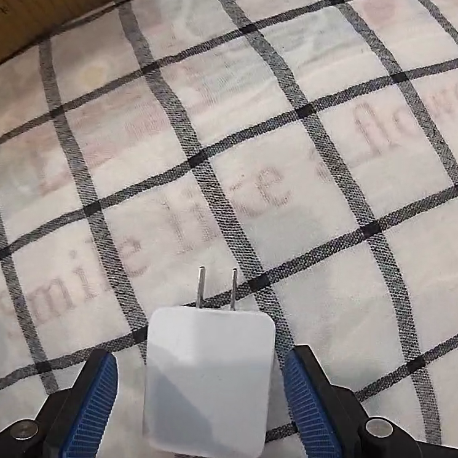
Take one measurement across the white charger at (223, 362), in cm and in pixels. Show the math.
Real span ≈ 4.4 cm
Edges: (146, 359), (272, 365)
Span in pixels = √((272 − 146)² + (365 − 359)²) = 126 px
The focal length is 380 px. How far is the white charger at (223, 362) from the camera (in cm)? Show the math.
Depth = focal length × real span ÷ span in pixels = 380 × 4.4 ÷ 126 = 13.3 cm
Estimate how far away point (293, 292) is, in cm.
14.5
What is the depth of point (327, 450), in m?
0.076
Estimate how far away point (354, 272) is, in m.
0.142
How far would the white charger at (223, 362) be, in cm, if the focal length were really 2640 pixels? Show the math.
Depth = focal length × real span ÷ span in pixels = 2640 × 4.4 ÷ 126 = 92.2 cm
